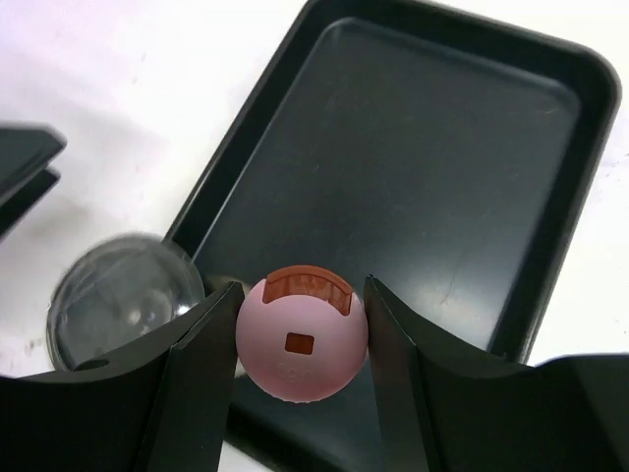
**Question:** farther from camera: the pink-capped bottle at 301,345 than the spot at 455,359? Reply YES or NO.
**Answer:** YES

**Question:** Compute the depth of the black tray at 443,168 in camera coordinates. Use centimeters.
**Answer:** About 28.3cm.

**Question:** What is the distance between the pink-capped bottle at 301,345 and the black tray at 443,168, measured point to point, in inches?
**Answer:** Around 8.1in, point to point.

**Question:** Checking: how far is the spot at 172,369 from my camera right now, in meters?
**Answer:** 0.074m, roughly.

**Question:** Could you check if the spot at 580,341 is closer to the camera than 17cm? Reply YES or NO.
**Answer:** NO

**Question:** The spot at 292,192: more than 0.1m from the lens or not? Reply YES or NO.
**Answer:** YES

